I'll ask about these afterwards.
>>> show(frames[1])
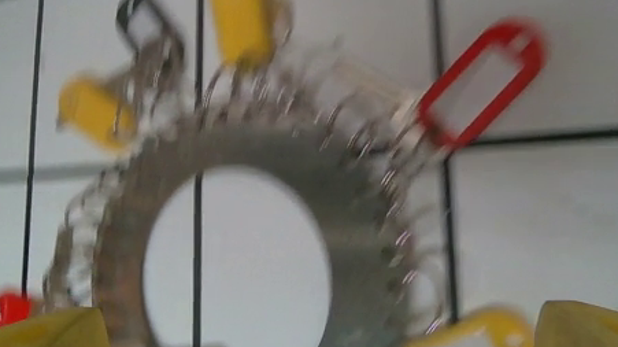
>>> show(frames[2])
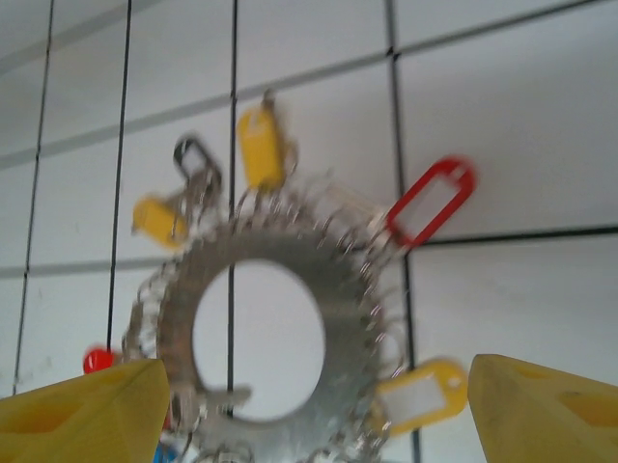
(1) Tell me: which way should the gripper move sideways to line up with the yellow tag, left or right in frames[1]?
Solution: left
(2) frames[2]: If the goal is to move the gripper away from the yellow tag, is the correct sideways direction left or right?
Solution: right
